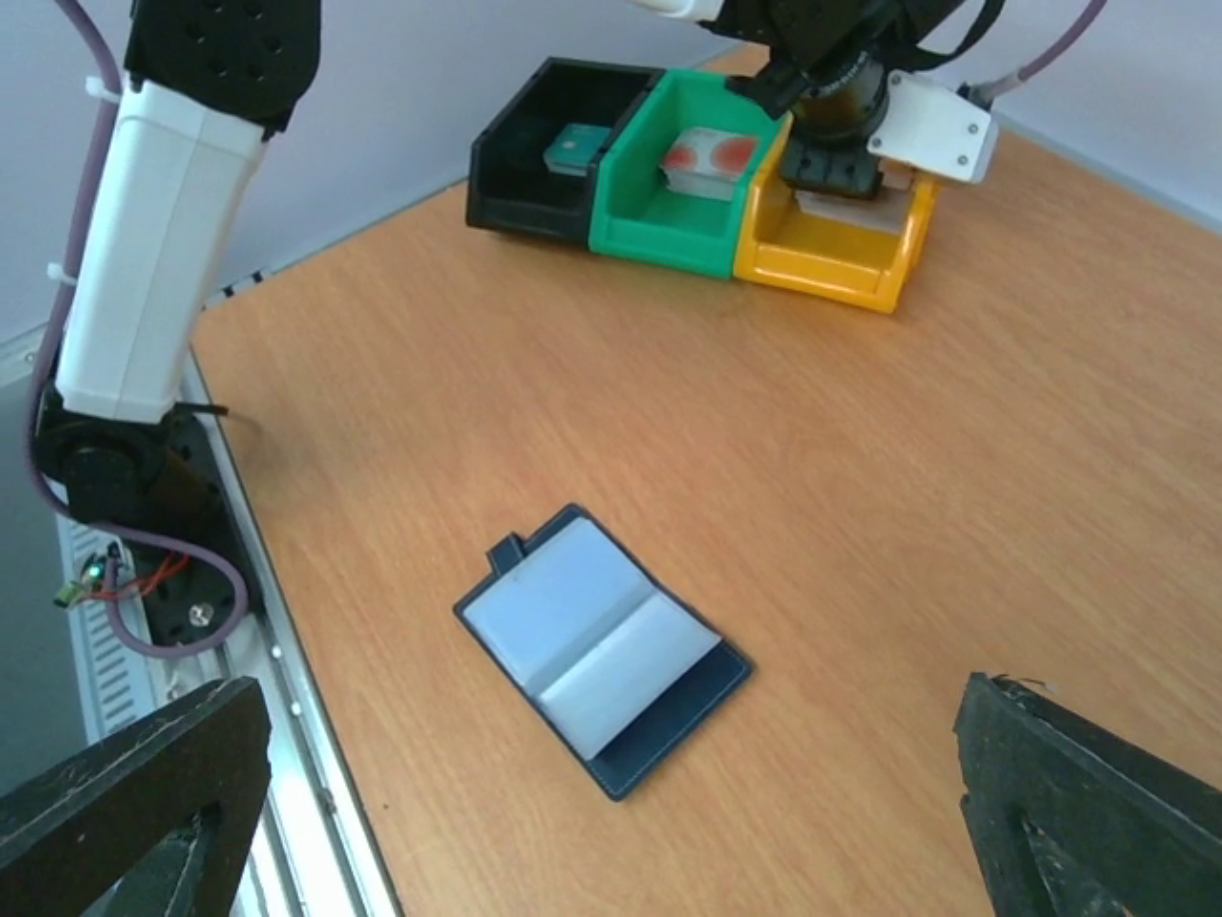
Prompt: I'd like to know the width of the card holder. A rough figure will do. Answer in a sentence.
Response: It's about 4 inches across.

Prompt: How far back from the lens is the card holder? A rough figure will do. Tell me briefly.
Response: 17 inches or so.

